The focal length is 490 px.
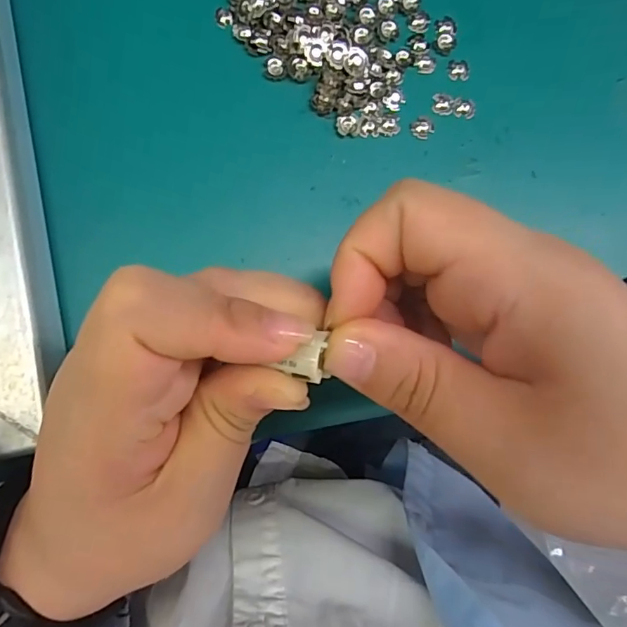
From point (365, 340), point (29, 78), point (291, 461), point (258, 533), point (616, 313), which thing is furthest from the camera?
point (291, 461)

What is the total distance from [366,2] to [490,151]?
8.7 cm

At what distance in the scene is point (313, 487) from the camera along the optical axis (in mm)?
296

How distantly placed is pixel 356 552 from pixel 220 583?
0.070 metres

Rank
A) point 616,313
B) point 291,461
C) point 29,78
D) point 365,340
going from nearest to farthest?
point 616,313 → point 365,340 → point 29,78 → point 291,461

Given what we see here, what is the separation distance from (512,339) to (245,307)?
6.2cm

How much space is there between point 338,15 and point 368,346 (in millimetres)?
166

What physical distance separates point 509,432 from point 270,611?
0.174 metres

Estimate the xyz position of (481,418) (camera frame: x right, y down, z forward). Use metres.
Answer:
(0.039, 0.024, 0.113)

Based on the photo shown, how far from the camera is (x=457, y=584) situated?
201mm

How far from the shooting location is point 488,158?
22.1 centimetres

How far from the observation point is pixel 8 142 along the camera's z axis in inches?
6.80

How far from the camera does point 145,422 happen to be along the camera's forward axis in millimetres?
115

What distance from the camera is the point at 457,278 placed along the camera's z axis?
0.378 feet

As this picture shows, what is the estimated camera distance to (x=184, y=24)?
0.213 m

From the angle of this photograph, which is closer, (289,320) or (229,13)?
(289,320)

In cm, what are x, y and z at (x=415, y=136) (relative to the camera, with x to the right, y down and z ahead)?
(4.5, -7.9, 21.8)

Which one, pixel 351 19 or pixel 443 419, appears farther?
pixel 351 19

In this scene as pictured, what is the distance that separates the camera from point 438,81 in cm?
22.2

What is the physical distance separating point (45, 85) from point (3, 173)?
55 mm

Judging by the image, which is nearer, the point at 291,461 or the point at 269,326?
the point at 269,326

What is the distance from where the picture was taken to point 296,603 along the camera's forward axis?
23.0 centimetres

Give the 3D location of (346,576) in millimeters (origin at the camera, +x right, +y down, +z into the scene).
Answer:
(16, 128, 236)
